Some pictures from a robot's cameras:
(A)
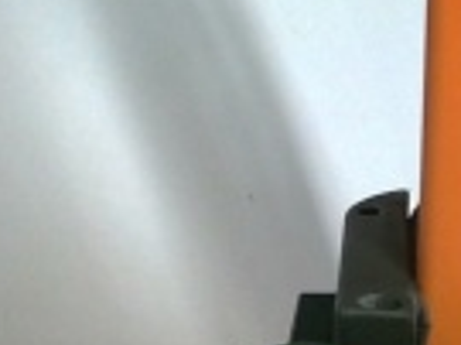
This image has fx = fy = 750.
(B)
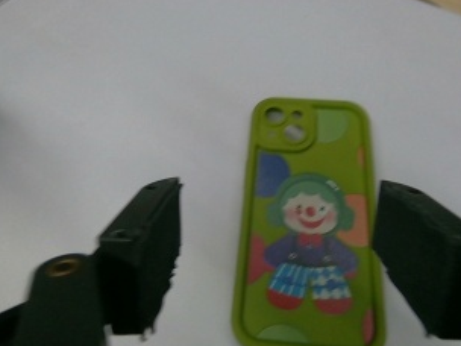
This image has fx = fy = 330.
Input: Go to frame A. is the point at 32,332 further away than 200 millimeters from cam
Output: no
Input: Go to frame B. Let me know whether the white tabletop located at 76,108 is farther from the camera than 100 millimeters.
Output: yes
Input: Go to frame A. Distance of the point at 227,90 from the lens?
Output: It's 219 millimeters away.
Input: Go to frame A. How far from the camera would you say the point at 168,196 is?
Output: Close to 188 millimeters.
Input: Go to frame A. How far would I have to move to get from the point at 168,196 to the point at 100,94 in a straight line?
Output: That's roughly 31 millimeters.
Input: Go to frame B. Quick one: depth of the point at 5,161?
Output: Its depth is about 232 millimeters.
